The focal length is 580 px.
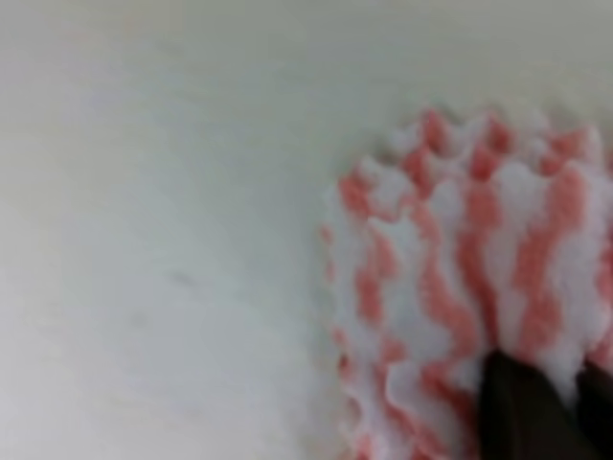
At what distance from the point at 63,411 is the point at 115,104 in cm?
6.8

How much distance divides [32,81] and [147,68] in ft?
0.08

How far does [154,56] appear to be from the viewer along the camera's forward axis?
117 mm

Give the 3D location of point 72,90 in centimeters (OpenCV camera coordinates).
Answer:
(-4.5, -3.2, 11.9)

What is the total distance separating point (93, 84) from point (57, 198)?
25 mm

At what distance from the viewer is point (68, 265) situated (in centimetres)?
12.4

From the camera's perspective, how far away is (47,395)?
130mm

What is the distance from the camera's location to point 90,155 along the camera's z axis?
12.0cm

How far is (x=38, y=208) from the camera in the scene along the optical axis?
0.12 m

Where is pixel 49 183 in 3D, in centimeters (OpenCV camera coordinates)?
(-5.1, -1.3, 12.1)

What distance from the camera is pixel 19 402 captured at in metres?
0.13

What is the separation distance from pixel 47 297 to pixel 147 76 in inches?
2.02

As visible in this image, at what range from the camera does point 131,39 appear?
11.7 cm

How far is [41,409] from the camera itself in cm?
13.0

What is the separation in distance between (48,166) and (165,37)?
0.117ft

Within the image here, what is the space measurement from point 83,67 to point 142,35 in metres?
0.01

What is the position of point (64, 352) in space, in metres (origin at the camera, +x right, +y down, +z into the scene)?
(-0.050, 0.023, 0.128)

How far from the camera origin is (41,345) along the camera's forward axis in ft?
0.42
